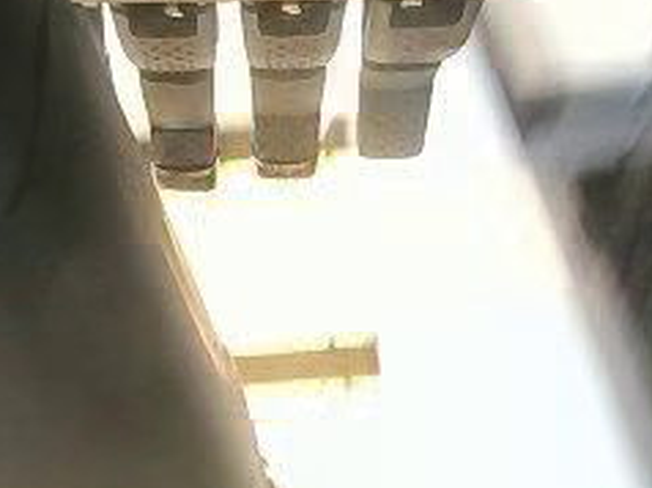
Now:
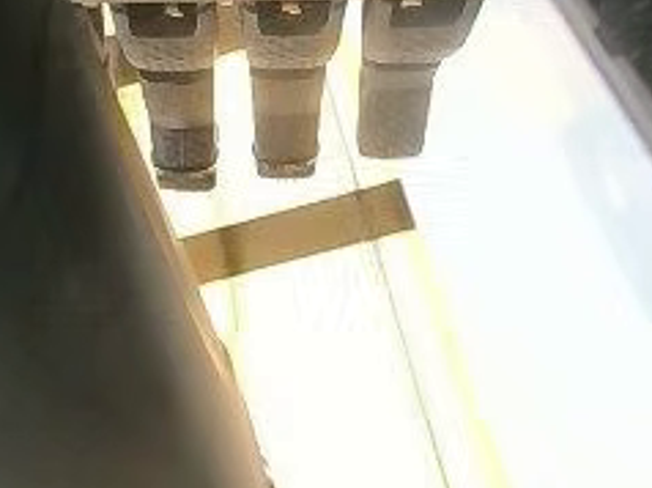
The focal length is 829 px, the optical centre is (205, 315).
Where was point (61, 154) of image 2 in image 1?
on the gripper
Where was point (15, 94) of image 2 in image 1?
on the gripper
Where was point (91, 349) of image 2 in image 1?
on the gripper
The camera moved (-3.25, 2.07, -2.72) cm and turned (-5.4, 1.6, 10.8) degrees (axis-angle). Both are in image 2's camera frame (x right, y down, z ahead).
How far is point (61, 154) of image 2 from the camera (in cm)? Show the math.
In image 1: it moves with the camera, so can't triangulate
Depth by eye ≈ 6.2 cm
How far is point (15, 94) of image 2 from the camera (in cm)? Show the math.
In image 1: it moves with the camera, so can't triangulate
Depth by eye ≈ 5.8 cm
